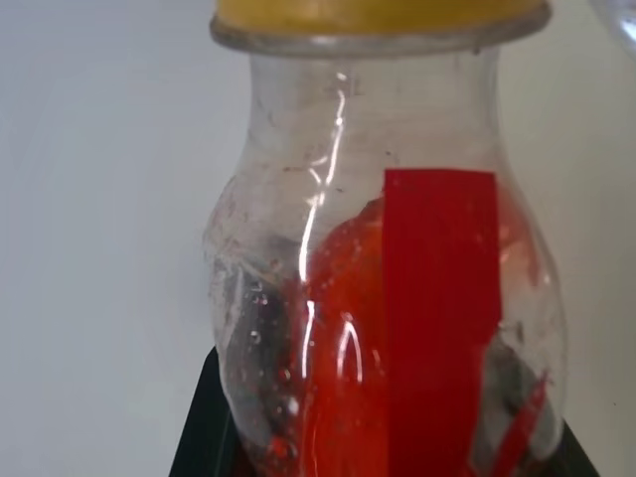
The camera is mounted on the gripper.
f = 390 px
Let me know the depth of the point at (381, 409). 2.8 inches
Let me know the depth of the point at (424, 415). 2.8 inches
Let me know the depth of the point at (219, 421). 2.6 inches
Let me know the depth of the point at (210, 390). 2.8 inches
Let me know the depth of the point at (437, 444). 2.7 inches
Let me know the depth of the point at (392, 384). 3.0 inches
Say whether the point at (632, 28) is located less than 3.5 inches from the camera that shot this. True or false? false
